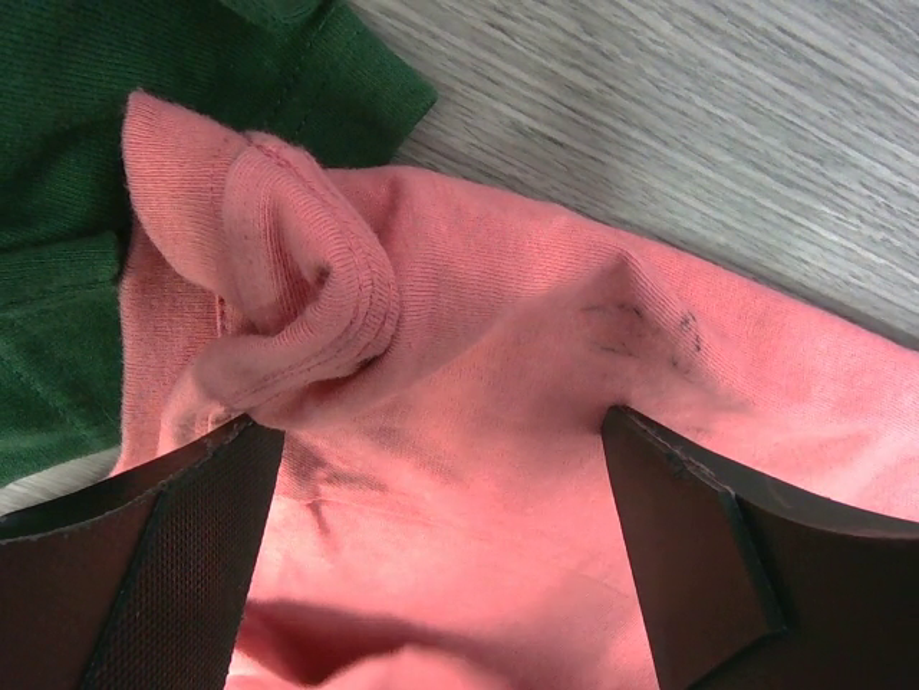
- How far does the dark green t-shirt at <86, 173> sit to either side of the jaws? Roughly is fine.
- Maybe 56 millimetres left.
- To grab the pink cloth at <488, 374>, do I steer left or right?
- My answer: right.
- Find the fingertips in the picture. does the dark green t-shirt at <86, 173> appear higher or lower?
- The dark green t-shirt at <86, 173> is higher in the picture.
